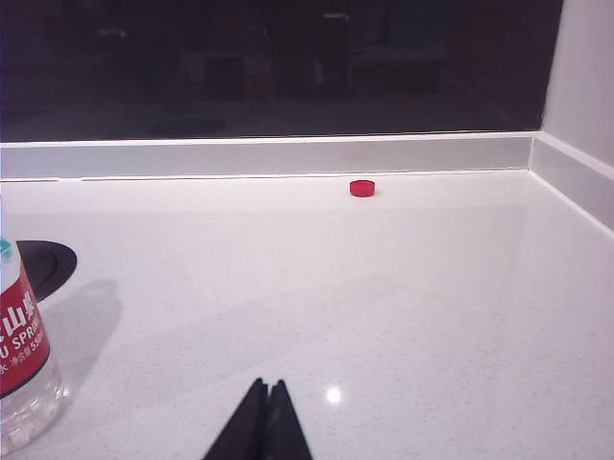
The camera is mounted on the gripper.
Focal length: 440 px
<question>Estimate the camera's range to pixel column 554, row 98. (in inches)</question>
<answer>24.1 in</answer>
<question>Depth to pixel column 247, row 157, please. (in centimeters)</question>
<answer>64.7 cm</answer>
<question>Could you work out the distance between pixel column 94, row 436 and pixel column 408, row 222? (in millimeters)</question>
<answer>361 mm</answer>
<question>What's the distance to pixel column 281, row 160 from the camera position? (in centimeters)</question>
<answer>64.8 cm</answer>
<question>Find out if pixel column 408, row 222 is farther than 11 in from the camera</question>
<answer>Yes</answer>
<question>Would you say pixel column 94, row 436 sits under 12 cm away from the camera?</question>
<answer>No</answer>
